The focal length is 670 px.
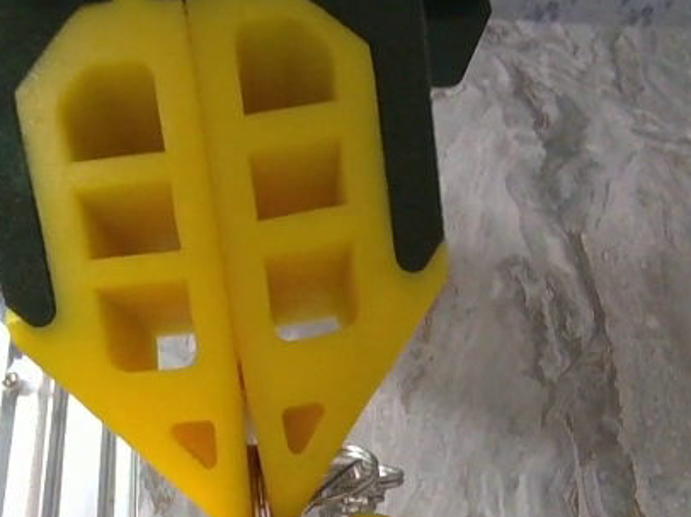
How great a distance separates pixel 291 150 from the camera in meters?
0.074

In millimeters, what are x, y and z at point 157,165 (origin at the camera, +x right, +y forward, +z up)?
(-21, 72, 10)

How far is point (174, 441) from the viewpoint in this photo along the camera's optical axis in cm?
7.4

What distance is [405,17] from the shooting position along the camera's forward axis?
0.076m

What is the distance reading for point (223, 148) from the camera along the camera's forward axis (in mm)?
73

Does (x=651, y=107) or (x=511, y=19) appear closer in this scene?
(x=651, y=107)

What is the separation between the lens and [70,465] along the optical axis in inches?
14.28

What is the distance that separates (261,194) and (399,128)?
1.7 cm

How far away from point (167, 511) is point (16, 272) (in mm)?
324

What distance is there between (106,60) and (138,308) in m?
0.028

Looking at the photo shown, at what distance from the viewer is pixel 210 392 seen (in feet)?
0.242

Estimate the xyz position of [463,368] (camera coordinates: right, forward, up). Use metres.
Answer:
(0.078, 0.447, -0.073)

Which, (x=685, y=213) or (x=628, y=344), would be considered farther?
(x=685, y=213)

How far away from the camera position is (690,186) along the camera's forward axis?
1.954ft

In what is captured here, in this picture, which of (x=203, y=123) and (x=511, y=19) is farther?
(x=511, y=19)

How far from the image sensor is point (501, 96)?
2.057ft

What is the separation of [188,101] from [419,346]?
0.392 meters
